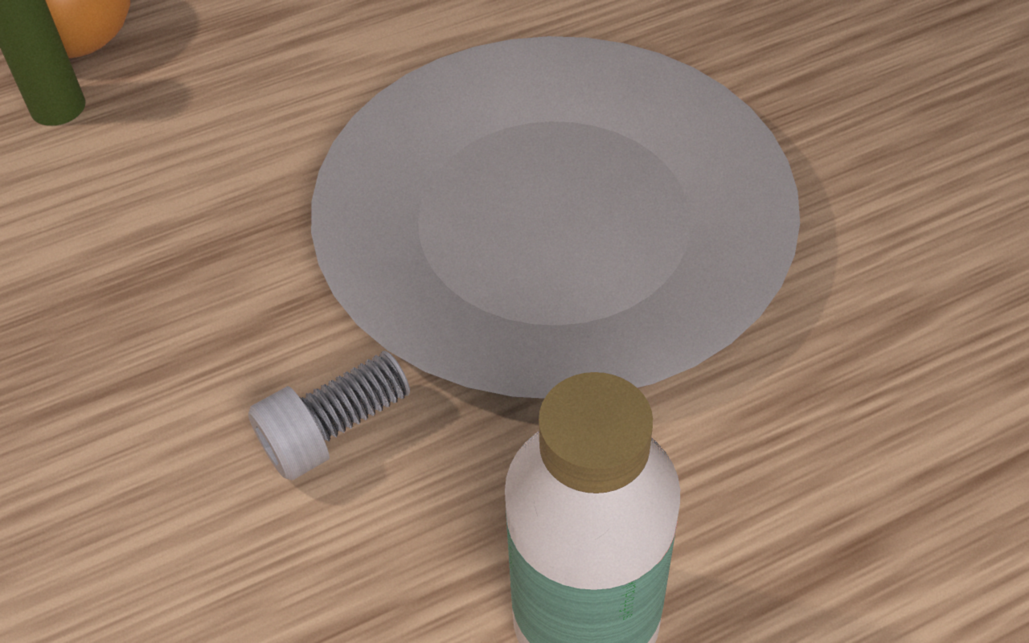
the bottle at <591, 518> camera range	13.2 inches
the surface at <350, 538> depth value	17.6 inches
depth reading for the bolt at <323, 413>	17.8 inches
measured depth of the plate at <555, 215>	20.9 inches
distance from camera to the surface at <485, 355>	18.8 inches
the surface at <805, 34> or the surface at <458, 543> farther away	The surface at <805, 34>
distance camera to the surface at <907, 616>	16.7 inches
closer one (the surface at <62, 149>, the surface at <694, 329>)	The surface at <694, 329>
